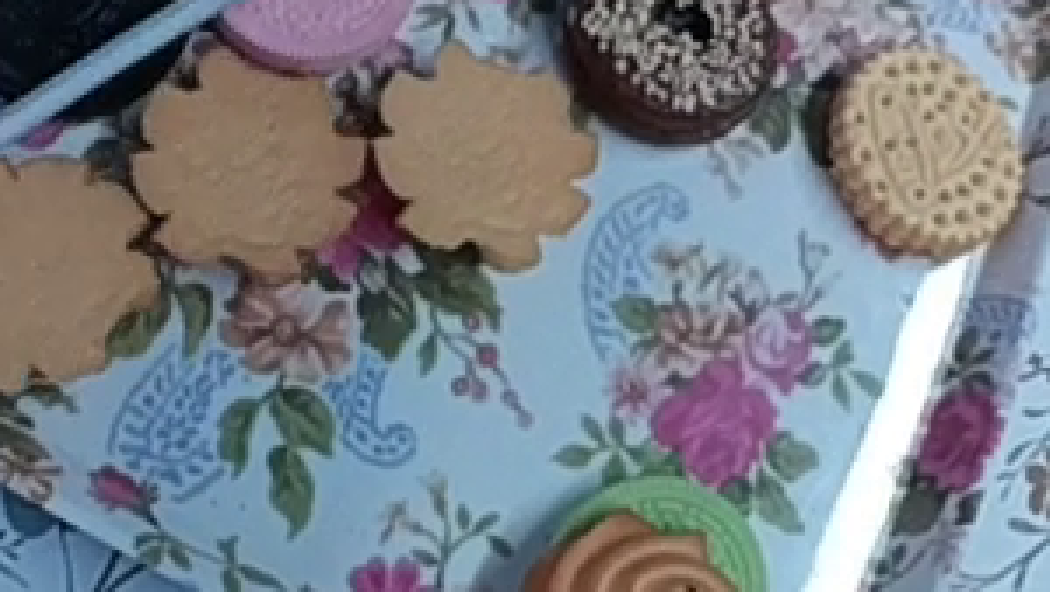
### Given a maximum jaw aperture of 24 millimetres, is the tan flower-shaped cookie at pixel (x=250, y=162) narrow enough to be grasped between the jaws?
no

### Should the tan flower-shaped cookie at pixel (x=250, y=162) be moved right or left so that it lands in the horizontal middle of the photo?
right

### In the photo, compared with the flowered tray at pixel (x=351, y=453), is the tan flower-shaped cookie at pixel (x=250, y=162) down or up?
up

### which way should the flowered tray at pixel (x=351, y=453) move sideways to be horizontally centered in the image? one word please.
right

